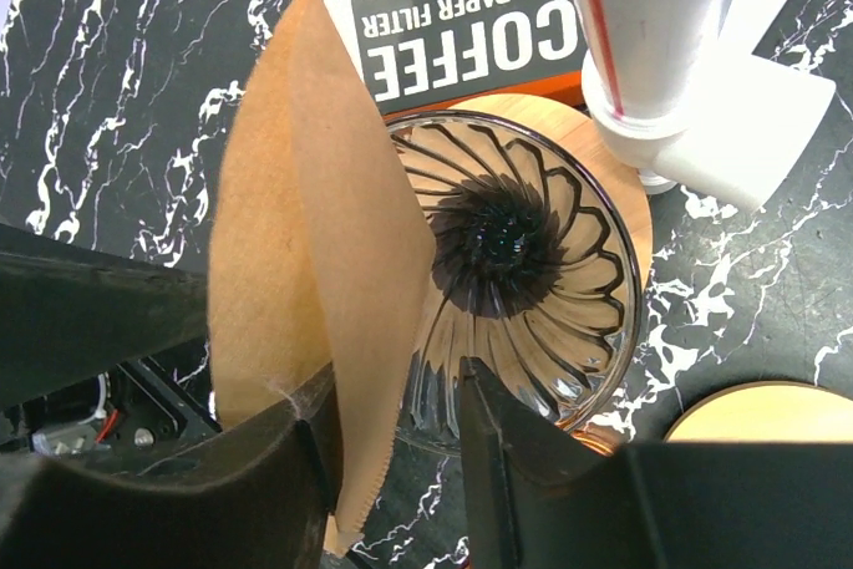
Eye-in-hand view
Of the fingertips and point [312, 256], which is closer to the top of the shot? Point [312, 256]
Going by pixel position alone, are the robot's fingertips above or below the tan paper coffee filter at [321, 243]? Below
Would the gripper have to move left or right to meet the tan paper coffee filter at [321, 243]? Left
